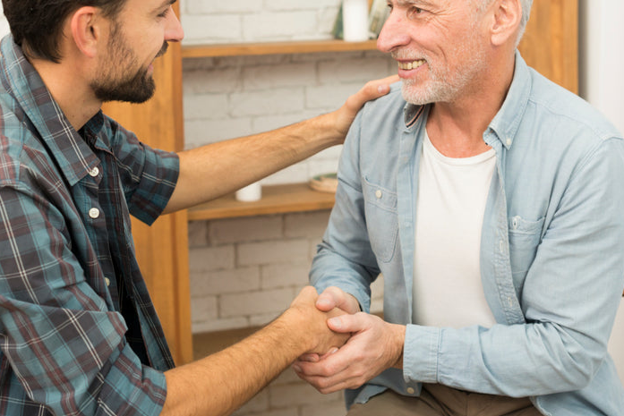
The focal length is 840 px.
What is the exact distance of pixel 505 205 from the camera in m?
1.64

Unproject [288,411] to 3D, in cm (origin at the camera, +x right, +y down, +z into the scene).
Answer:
(-9, 78, 326)

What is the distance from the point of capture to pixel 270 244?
10.4 ft

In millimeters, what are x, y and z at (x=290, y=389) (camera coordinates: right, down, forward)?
(-81, 694, 3244)

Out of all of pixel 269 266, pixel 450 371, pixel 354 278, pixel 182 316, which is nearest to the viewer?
pixel 450 371

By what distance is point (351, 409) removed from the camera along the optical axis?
187 cm

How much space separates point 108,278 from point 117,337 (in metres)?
0.31

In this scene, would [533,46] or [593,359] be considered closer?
[593,359]

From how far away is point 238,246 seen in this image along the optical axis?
3.14m

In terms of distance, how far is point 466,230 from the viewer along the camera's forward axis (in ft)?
5.62

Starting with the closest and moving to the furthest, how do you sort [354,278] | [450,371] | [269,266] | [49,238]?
[49,238]
[450,371]
[354,278]
[269,266]

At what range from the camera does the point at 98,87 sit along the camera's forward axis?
163cm

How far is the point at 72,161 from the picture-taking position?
1.57 m

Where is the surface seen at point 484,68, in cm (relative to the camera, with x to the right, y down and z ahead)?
(36, -29, 172)

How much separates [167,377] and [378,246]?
1.89 feet

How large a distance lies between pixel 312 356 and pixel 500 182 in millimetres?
511

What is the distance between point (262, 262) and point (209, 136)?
1.72 ft

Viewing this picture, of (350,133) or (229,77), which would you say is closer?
(350,133)

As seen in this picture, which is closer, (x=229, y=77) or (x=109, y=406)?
(x=109, y=406)

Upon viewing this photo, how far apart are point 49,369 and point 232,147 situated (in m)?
0.94

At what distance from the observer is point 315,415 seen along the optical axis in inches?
130

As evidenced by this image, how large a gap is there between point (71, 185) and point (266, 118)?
1526mm

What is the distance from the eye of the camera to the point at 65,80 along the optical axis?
1608mm
